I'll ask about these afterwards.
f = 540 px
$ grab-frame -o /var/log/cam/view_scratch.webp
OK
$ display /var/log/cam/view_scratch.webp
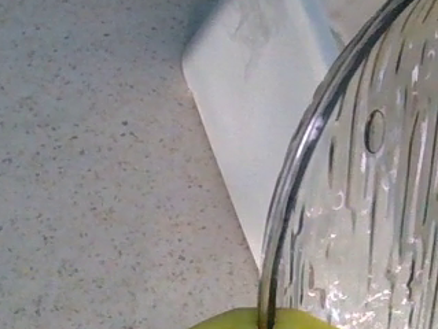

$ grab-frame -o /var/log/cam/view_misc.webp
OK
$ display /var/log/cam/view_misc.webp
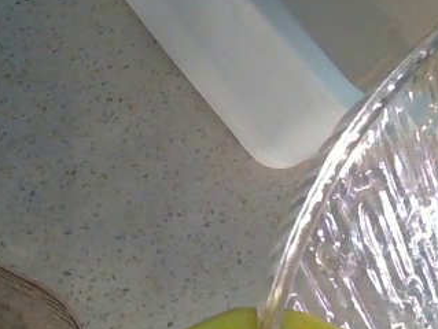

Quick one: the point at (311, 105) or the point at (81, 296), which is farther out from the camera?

the point at (81, 296)

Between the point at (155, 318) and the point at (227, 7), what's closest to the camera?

the point at (227, 7)

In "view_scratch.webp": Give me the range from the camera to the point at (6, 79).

about 36.3 cm

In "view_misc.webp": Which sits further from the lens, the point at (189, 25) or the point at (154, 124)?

the point at (154, 124)

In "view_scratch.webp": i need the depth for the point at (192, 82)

about 40.8 cm

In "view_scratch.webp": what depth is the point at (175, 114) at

about 41.1 cm

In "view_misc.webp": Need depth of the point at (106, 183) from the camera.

about 37.3 cm

